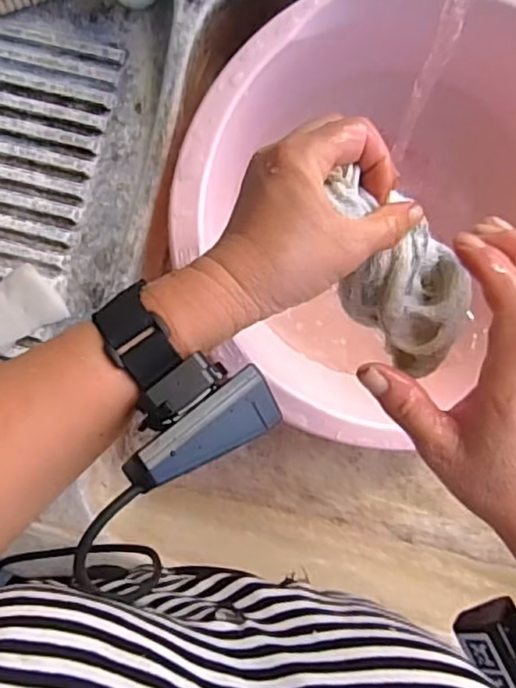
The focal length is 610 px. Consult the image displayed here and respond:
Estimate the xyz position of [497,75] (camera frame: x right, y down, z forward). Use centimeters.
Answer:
(18.6, -21.1, 48.6)

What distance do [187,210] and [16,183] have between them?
138 millimetres

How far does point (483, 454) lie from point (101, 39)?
0.406 m

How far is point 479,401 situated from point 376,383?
0.150ft

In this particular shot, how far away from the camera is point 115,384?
0.259 m

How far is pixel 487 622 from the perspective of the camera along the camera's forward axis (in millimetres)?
332

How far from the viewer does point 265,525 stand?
1.736 ft

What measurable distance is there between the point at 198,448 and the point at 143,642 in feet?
0.248

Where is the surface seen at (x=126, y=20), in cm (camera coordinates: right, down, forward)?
(-10.5, -25.7, 46.6)

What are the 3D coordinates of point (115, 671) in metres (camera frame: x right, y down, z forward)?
(-0.051, 0.115, 0.219)

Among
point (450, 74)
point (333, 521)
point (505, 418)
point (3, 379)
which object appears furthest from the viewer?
point (333, 521)

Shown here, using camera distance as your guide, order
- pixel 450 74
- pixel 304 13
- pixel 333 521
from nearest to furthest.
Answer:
1. pixel 304 13
2. pixel 450 74
3. pixel 333 521

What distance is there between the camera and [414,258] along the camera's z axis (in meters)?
0.330

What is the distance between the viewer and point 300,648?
0.847 ft

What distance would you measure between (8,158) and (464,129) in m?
0.380

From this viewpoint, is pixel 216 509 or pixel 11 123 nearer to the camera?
pixel 11 123

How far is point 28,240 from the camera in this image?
44.9 cm

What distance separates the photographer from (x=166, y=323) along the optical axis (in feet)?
0.869

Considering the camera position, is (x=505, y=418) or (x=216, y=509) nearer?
(x=505, y=418)

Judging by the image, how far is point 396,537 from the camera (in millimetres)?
575

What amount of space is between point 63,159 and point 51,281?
0.096 metres

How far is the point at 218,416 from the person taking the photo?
26.1 centimetres

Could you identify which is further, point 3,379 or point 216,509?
point 216,509
